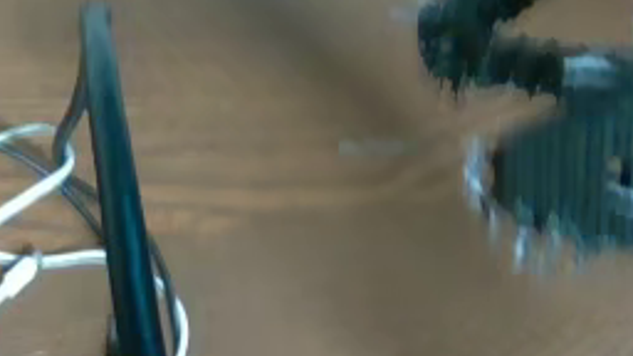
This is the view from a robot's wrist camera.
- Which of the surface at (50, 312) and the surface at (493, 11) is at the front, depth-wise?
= surface at (493, 11)
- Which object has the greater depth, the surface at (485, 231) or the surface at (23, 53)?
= surface at (485, 231)
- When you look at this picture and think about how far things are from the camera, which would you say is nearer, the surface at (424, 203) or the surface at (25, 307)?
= surface at (25, 307)
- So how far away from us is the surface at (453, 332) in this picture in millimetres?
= 603
